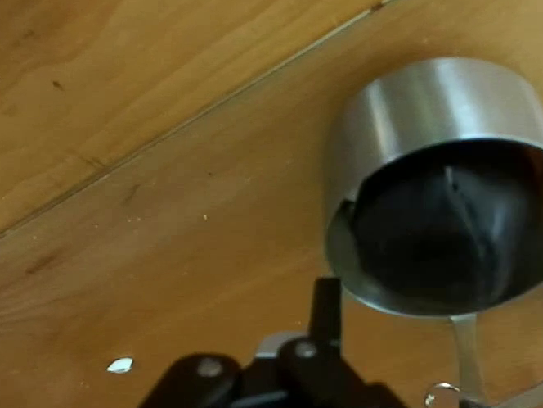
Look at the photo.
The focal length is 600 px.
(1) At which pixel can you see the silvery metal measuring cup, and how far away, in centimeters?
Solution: (448, 101), 17.8 centimeters
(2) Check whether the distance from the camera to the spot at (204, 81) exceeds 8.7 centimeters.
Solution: Yes
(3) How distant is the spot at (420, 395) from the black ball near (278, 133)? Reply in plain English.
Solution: This photo doesn't show any black ball.
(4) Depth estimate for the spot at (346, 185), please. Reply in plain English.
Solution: In this image, the depth of the spot at (346, 185) is roughly 18.3 centimeters.
